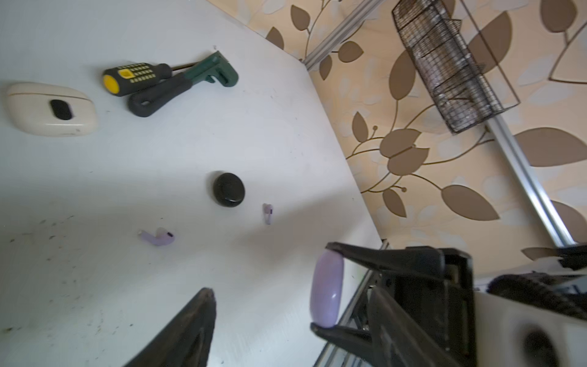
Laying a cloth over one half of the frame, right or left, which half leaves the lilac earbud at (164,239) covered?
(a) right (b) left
(b)
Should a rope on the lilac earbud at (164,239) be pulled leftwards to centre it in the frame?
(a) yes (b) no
(b)
